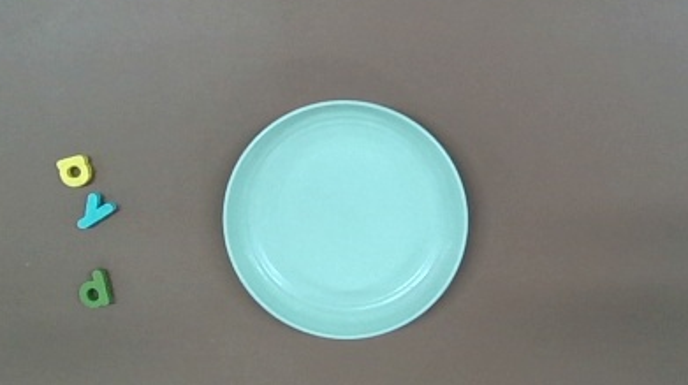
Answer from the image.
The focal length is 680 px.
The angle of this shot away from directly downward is 11 degrees.
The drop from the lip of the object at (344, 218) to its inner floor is 19 millimetres.
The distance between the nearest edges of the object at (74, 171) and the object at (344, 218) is 117 millimetres.
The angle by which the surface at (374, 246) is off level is 1 degree.
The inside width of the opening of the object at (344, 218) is 187 millimetres.
